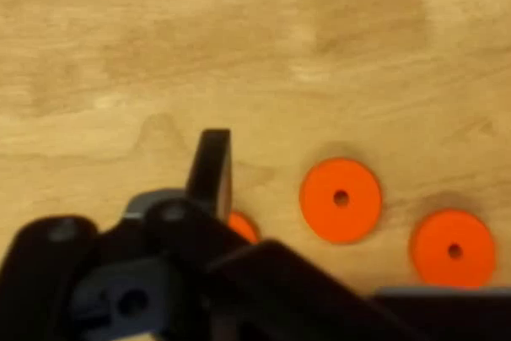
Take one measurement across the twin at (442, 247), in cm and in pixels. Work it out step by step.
Physical span ≈ 3.9 cm
Edges: (408, 247), (496, 247)
Span in the image = 496 - 408 = 88 px
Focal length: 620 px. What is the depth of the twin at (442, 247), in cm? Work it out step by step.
Distance = focal length * physical span / span in the image = 620 * 3.9 / 88 = 27.5 cm
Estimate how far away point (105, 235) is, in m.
0.115
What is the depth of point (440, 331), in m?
0.086
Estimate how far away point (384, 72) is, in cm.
29.5
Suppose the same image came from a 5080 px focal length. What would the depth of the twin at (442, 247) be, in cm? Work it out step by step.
Distance = focal length * physical span / span in the image = 5080 * 3.9 / 88 = 225.1 cm
